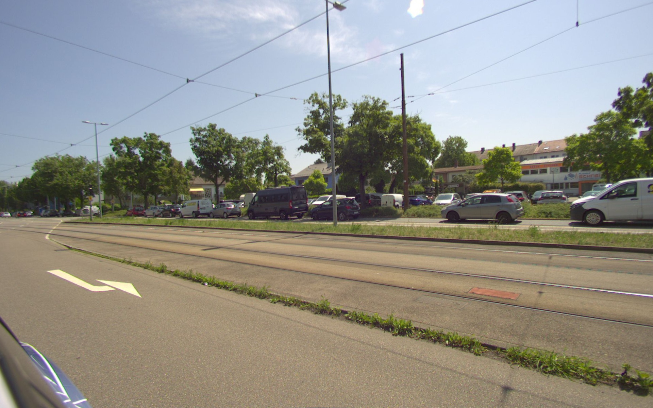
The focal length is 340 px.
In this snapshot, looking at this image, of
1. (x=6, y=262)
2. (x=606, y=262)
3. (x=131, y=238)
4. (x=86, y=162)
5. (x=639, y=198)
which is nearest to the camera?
(x=606, y=262)

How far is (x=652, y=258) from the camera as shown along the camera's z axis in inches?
290

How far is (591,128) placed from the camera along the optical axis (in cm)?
3586

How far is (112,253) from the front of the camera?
12.5m

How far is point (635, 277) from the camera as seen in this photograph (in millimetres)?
5868

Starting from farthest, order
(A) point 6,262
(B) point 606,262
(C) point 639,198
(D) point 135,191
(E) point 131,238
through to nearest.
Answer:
(D) point 135,191, (E) point 131,238, (C) point 639,198, (A) point 6,262, (B) point 606,262

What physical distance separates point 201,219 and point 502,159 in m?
35.7

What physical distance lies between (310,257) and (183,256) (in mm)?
4415

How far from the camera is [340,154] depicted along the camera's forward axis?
83.8ft

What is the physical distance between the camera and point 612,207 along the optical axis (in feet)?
45.6

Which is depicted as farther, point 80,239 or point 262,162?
point 262,162

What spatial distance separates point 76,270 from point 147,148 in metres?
44.8

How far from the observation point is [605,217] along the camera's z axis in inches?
559

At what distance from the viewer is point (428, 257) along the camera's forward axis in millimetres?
8673

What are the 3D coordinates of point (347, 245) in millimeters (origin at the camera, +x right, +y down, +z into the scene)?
(931, 1459, 11935)

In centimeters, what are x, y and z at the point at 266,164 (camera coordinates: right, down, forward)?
(-502, -343, 3082)

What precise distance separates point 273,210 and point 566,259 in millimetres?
21829

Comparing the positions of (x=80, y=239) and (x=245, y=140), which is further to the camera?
(x=245, y=140)

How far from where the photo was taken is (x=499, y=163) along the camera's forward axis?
42.0 metres

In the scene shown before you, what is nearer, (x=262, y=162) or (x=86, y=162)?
(x=262, y=162)

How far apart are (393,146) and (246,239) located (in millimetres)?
14129

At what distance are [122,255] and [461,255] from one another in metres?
11.2

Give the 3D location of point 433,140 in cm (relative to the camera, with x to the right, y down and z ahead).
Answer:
(1639, -887, 4947)
